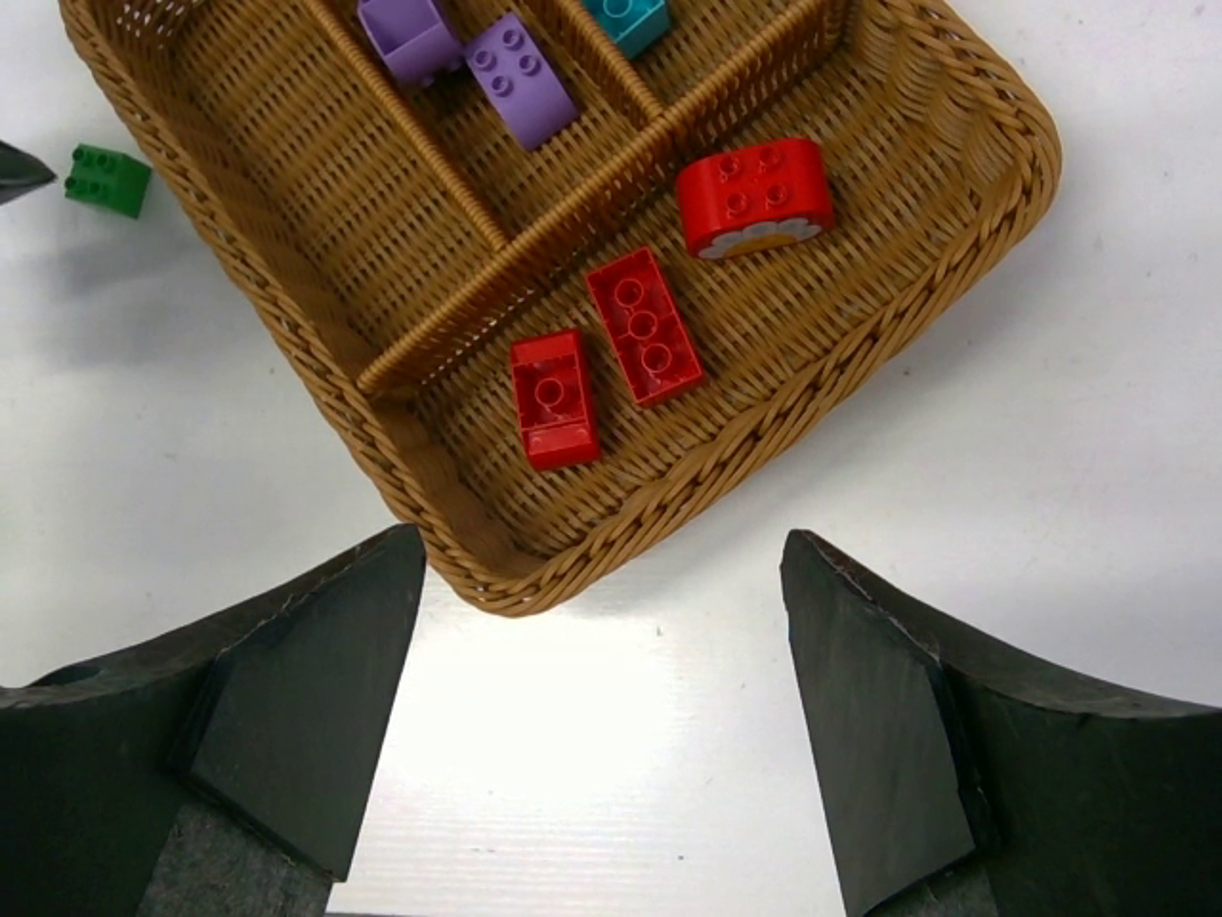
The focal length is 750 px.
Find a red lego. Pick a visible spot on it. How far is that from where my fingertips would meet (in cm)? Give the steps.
Where the fingertips would meet: pixel (599, 548), depth ~ 14.9 cm
Red lego: pixel (753, 199), depth ~ 30.5 cm
Forward = object depth - fingertip depth = 30.5 - 14.9 = 15.6 cm
Right of the fingertips ~ 5.7 cm
Down from the fingertips ~ -12.2 cm
Total distance = sqrt(forward**2 + right**2 + down**2) = sqrt(15.6**2 + 5.7**2 + (-12.2)**2) = 20.6 cm
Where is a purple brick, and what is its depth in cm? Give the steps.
Position in the image: (506, 62)
Edge pixels: (490, 101), (547, 63)
Span in pixels = sqrt((547 - 490)**2 + (101 - 63)**2) = 69 px
True span ~ 3.2 cm
Distance from the camera = focal length * true span / span in pixels = 750 * 3.2 / 69 = 34.8 cm
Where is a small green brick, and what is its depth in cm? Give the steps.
Position in the image: (107, 180)
Edge pixels: (99, 206), (116, 151)
Span in pixels = sqrt((116 - 99)**2 + (206 - 151)**2) = 58 px
True span ~ 3.1 cm
Distance from the camera = focal length * true span / span in pixels = 750 * 3.1 / 58 = 40.1 cm
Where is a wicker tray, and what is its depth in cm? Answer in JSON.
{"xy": [396, 243], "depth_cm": 37.8}
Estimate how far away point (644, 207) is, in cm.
34.7
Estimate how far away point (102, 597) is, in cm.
41.4
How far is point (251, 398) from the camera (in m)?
0.40
